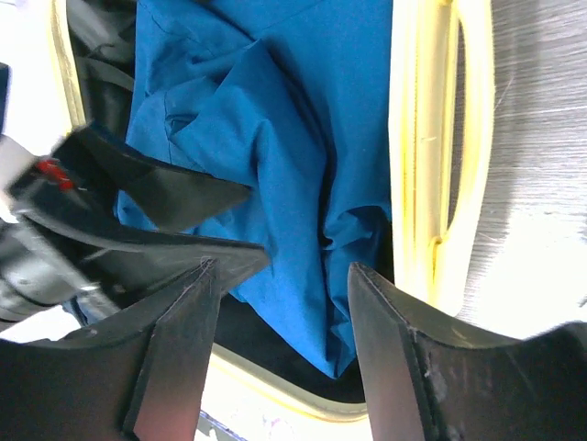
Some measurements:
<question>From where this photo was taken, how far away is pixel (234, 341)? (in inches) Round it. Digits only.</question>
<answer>14</answer>
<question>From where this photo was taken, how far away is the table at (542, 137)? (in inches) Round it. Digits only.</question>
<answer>9</answer>
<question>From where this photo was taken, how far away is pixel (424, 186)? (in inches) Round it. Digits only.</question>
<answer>7</answer>
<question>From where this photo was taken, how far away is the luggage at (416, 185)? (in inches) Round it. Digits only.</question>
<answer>7</answer>
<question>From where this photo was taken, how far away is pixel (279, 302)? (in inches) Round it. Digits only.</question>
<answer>9</answer>
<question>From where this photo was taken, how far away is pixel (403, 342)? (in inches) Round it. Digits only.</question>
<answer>3</answer>
